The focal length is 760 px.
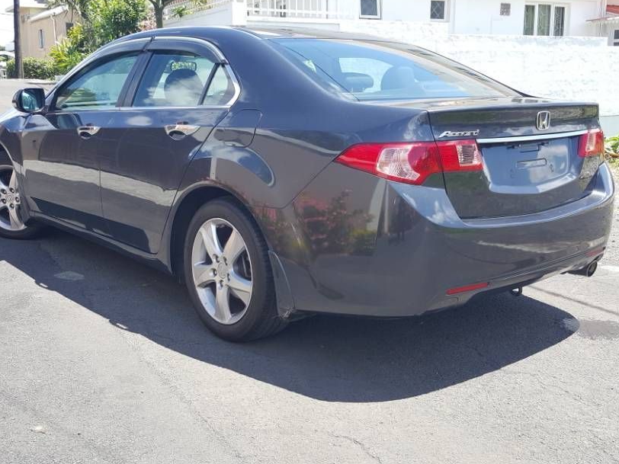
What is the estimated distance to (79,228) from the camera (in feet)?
17.3

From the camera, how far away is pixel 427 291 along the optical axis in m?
3.40

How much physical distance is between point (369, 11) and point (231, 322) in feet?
56.4

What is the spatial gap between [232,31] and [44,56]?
140 ft

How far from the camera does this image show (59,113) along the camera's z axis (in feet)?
17.9

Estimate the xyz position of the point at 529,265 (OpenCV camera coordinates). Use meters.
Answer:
(1.06, 0.16, 3.67)

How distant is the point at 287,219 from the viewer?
143 inches

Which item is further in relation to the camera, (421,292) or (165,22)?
(165,22)

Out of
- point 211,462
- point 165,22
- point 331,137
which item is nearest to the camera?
point 211,462

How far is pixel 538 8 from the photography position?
73.8 feet

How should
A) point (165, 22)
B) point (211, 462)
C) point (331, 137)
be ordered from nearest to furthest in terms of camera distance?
1. point (211, 462)
2. point (331, 137)
3. point (165, 22)

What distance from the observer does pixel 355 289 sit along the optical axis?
3484 millimetres

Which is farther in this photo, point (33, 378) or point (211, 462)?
point (33, 378)

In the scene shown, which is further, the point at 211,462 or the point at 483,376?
the point at 483,376

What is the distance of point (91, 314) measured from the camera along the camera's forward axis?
4589 millimetres

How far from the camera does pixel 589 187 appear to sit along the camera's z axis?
160 inches

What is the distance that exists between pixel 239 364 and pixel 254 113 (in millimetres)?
1283

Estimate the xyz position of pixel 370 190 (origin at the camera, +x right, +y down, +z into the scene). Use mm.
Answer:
(272, -186, 3362)

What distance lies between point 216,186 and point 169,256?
0.66 metres

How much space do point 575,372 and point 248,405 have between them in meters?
1.65

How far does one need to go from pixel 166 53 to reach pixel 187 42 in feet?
0.71

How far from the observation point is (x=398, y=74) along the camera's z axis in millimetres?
4299

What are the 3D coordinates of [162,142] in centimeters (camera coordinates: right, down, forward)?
(-85, -51, 439)
